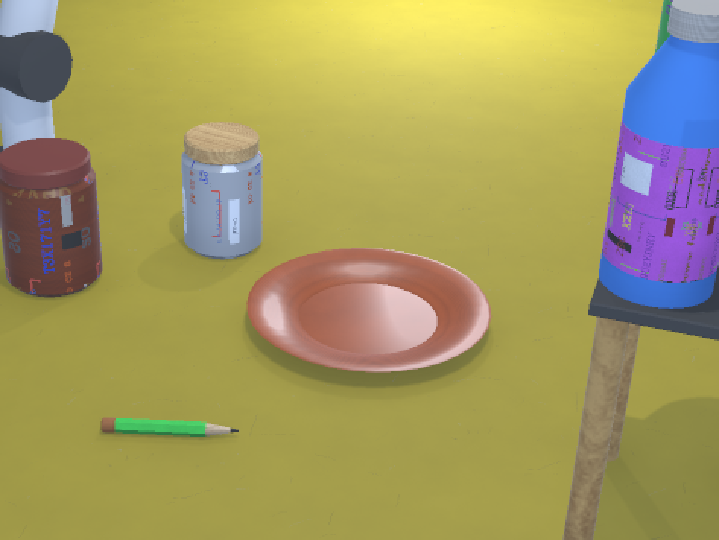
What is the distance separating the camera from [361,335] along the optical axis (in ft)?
3.177

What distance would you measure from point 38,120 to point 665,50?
2.325 feet

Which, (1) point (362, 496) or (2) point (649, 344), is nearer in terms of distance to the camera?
(1) point (362, 496)

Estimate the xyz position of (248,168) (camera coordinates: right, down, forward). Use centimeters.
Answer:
(-9.5, -8.7, 104.4)

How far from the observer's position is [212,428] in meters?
0.846

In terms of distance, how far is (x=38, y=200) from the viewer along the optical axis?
0.961 m

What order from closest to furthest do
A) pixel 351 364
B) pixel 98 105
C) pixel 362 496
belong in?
pixel 362 496
pixel 351 364
pixel 98 105

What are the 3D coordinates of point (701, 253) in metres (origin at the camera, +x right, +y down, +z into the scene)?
(0.171, -0.008, 0.617)

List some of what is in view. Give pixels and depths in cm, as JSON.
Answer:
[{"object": "plate", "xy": [368, 309], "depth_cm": 100.4}, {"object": "jar", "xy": [222, 190], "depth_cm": 104.2}, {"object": "bottle", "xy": [677, 163], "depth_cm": 59.2}]

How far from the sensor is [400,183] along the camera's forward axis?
1235mm

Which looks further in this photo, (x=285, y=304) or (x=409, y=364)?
(x=285, y=304)

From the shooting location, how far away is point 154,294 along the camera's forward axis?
3.350ft

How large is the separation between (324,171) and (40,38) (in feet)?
1.032

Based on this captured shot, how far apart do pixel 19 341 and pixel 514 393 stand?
384 mm

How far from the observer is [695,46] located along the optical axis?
58.1cm

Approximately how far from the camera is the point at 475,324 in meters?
0.970

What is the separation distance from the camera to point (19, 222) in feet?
3.195

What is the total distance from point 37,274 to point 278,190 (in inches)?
11.59
